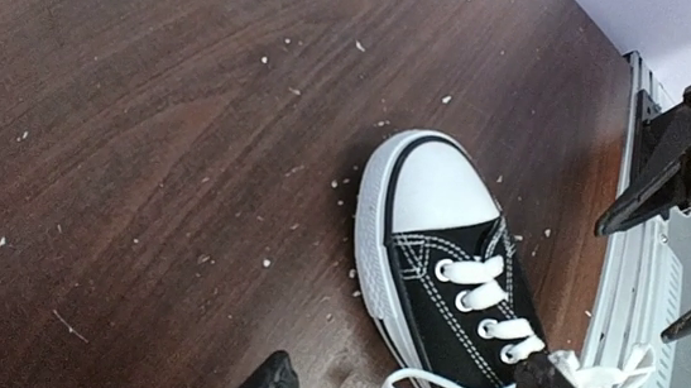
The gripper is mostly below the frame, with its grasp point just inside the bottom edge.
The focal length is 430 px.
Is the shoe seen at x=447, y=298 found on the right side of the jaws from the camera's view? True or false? True.
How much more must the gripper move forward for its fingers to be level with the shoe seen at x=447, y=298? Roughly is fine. 3 inches from the fingertips.
